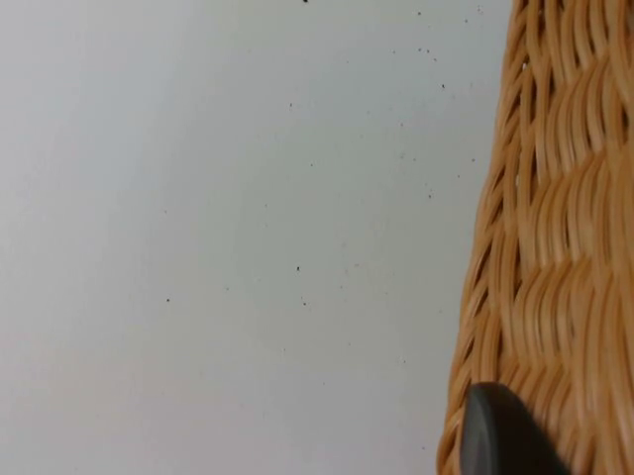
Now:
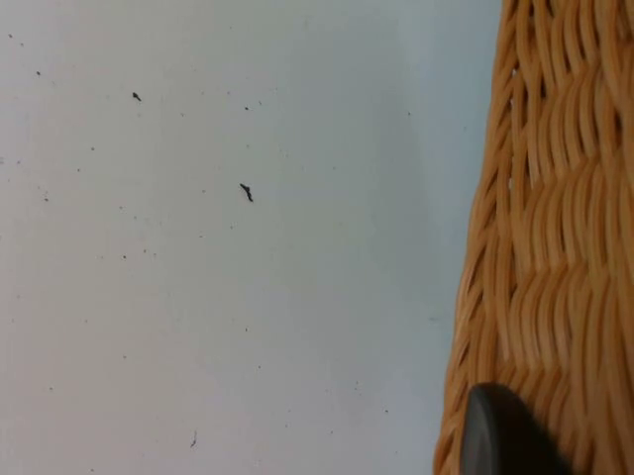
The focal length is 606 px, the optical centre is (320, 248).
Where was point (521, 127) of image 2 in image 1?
moved
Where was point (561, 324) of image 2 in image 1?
moved
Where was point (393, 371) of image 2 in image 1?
out of view
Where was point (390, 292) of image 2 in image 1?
out of view
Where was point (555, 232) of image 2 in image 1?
moved
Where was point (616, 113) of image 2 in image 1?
moved
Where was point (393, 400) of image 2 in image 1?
out of view
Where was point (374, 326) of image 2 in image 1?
out of view
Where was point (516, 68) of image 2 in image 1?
moved
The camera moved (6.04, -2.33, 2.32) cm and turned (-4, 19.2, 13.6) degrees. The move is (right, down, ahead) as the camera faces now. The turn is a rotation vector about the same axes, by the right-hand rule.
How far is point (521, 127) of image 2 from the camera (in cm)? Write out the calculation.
In image 1: it moved, so can't triangulate
Depth by eye ≈ 14.1 cm
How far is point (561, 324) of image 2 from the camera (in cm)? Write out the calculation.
In image 1: it moved, so can't triangulate
Depth by eye ≈ 11.3 cm
